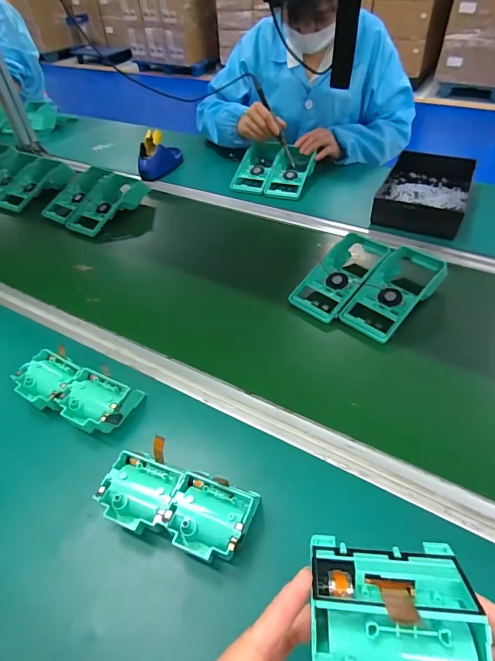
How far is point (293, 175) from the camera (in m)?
0.878
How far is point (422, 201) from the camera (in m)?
0.792
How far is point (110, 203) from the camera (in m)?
0.844
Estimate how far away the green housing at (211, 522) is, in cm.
38.7
